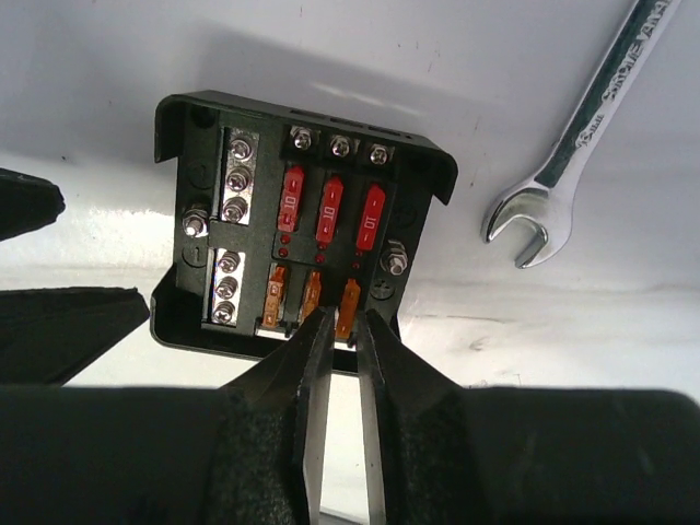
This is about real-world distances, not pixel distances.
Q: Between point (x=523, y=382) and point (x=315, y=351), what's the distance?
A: about 0.143 m
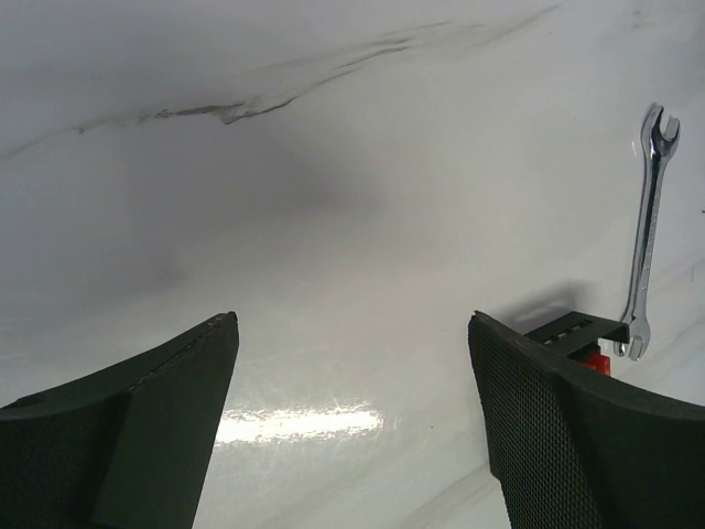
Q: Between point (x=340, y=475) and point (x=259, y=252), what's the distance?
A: about 0.119 m
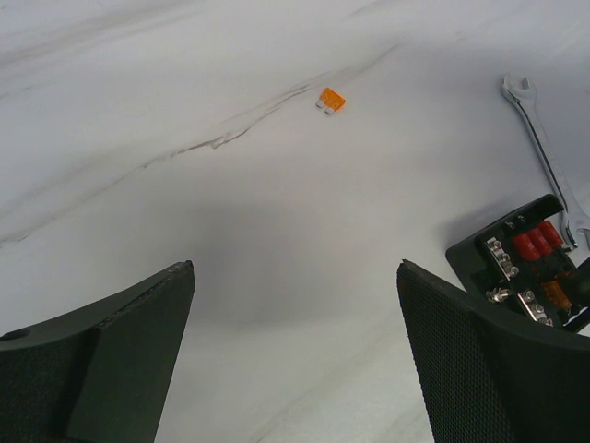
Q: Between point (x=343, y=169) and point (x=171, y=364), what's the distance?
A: about 0.189 m
